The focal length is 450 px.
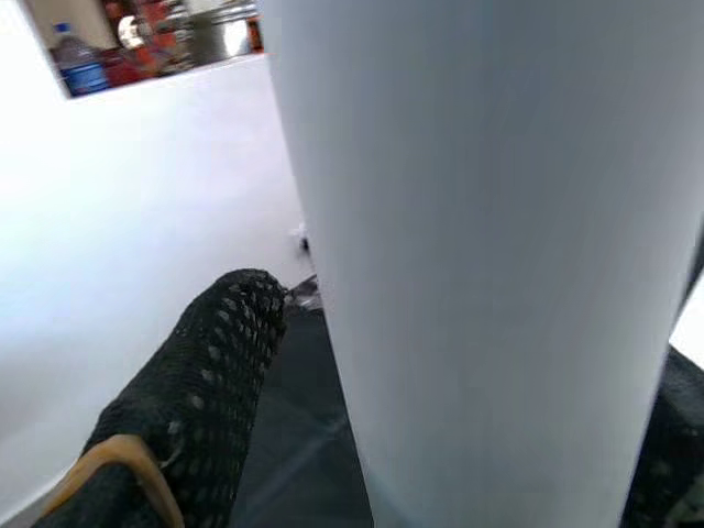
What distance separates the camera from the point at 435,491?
0.201 ft

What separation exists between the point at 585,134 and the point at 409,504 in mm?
55

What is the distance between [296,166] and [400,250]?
0.054 feet

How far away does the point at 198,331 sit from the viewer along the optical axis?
68 mm

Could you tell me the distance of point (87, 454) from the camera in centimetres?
5.6

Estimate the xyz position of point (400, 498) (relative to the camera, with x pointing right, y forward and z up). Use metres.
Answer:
(0.007, 0.066, -0.036)

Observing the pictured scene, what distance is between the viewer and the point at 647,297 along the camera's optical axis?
0.165 ft

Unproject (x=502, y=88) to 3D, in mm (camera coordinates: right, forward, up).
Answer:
(13, 39, 15)

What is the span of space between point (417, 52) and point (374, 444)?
0.05 meters

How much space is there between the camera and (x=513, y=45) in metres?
0.04

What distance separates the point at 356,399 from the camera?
6.2 centimetres

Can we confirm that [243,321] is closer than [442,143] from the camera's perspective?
No

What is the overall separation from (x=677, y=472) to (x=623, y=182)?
4.2cm

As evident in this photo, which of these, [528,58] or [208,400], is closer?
[528,58]

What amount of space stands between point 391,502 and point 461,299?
3.9 centimetres

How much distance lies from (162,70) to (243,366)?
998 mm

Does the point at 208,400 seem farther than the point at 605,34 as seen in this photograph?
Yes

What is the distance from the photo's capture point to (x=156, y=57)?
0.89m

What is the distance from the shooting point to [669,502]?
0.06 meters

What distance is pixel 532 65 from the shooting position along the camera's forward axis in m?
0.04

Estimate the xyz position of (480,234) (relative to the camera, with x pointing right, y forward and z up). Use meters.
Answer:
(0.013, 0.045, 0.002)
